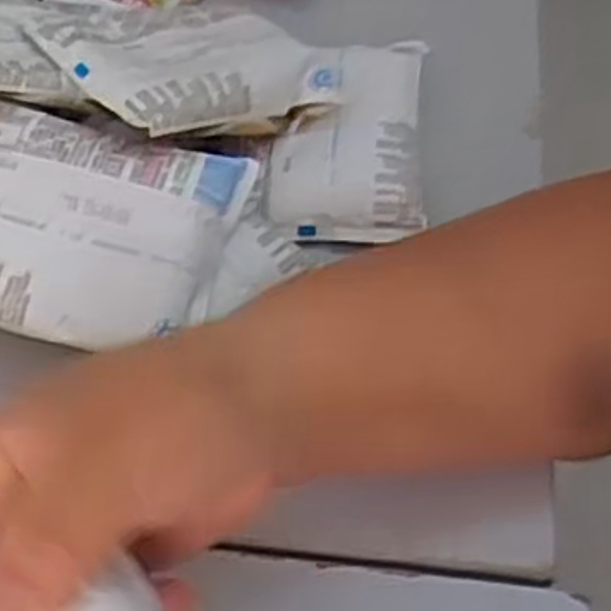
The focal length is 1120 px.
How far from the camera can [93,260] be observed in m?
0.430

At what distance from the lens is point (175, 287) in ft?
1.417

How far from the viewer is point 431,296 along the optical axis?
35.6cm

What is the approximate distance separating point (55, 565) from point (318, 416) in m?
0.101

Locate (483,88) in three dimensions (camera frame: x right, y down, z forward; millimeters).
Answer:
(184, -225, 1151)

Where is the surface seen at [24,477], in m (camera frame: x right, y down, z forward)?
(-0.072, 0.044, 0.288)

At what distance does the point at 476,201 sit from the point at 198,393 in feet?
3.095

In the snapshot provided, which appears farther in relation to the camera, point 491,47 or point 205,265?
point 491,47

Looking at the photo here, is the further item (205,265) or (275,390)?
(205,265)

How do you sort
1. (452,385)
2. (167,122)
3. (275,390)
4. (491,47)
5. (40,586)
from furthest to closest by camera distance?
(491,47) > (167,122) > (452,385) > (275,390) > (40,586)

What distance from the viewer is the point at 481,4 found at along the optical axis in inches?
42.71

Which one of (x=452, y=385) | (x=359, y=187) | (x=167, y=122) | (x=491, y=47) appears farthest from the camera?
(x=491, y=47)

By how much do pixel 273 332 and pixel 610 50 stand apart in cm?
167.1

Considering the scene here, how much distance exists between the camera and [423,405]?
35.5 cm

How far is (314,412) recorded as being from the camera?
1.108ft

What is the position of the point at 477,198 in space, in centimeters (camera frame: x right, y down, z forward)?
(18.7, -11.6, 120.9)

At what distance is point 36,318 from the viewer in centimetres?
42.6

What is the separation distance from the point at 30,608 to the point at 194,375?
76 mm

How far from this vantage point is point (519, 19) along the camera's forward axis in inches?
44.09

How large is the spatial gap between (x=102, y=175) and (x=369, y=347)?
0.154m

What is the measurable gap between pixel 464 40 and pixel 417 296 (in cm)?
80.6

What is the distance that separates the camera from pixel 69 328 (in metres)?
0.425

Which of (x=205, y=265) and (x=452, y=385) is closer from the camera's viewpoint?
(x=452, y=385)
